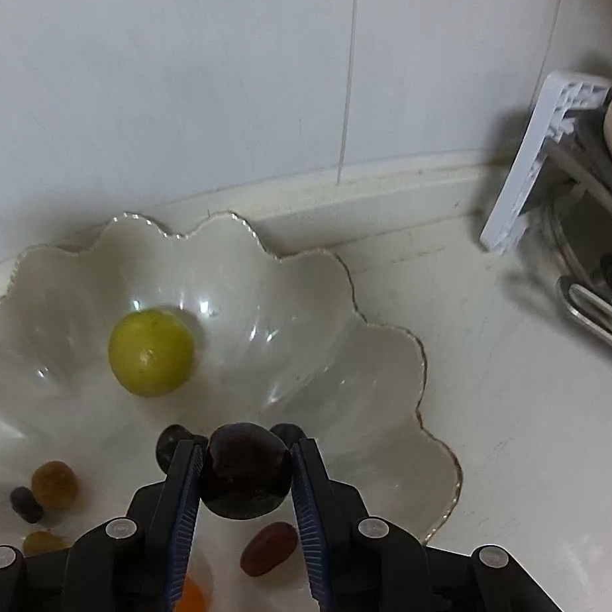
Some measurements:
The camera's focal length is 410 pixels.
**Question:** Which way does the yellow-green fruit at (149, 348) slide in the picture if it's pulled toward the dark round plum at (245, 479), left or right?
(A) left
(B) right
**Answer:** (B) right

**Question:** If you stuck a marker halfway between the dark round plum and the yellow-green fruit at (149, 348), which side of the marker would the dark round plum be on, left or right?
(A) right
(B) left
**Answer:** (A) right

**Question:** Using a heat-style depth colormap where near is light and far is dark, would the dark round plum or the yellow-green fruit at (149, 348) be the darker patch? Select the dark round plum or the yellow-green fruit at (149, 348).
(A) the yellow-green fruit
(B) the dark round plum
**Answer:** (A) the yellow-green fruit

**Question:** If the arm drove the camera straight at either of the dark round plum or the yellow-green fruit at (149, 348) at the same speed, which would leave less time to stop before impact?
(A) the dark round plum
(B) the yellow-green fruit
**Answer:** (A) the dark round plum

